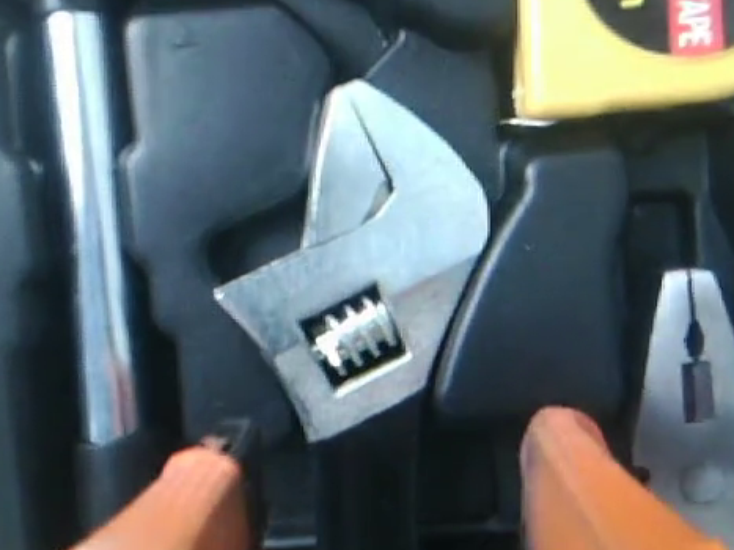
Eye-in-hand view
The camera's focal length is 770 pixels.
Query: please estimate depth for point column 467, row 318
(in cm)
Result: 11.6
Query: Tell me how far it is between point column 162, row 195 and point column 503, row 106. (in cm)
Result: 5.2
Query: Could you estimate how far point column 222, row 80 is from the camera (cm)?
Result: 11.4
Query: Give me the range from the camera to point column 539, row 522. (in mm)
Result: 106
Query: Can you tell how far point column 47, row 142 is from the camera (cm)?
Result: 11.4
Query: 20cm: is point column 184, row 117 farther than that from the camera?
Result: no
